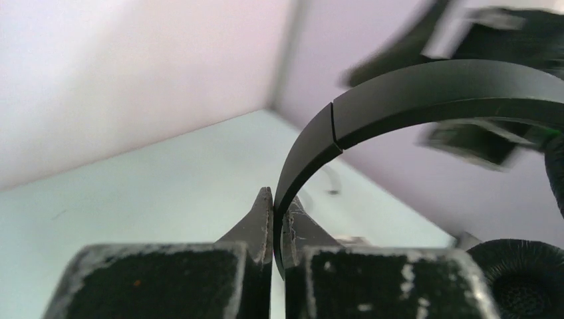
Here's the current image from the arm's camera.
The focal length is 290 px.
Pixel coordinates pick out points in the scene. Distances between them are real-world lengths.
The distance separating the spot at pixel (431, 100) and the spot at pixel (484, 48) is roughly 0.202 m.
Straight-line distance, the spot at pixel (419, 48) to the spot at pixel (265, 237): 0.225 m.
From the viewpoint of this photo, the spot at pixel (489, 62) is 0.084 m away.
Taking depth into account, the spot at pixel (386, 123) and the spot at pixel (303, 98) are 0.911 m apart.
